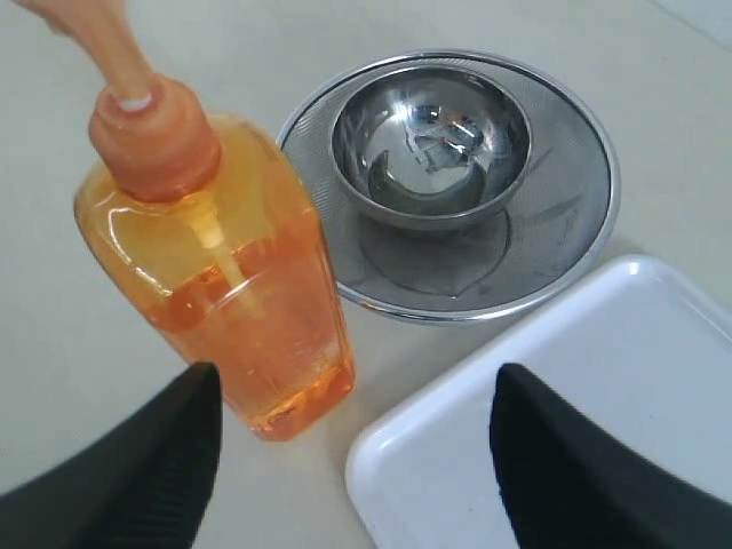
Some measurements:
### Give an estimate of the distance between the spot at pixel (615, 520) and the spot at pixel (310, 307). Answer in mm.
The segment joining the spot at pixel (615, 520) and the spot at pixel (310, 307) has a length of 185 mm.

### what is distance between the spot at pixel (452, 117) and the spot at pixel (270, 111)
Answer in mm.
The straight-line distance between the spot at pixel (452, 117) and the spot at pixel (270, 111) is 173 mm.

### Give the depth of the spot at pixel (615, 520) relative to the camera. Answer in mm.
The spot at pixel (615, 520) lies at roughly 68 mm from the camera.

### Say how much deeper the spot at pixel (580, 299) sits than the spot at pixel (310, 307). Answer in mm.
In this image, the spot at pixel (580, 299) is behind the spot at pixel (310, 307) by roughly 132 mm.

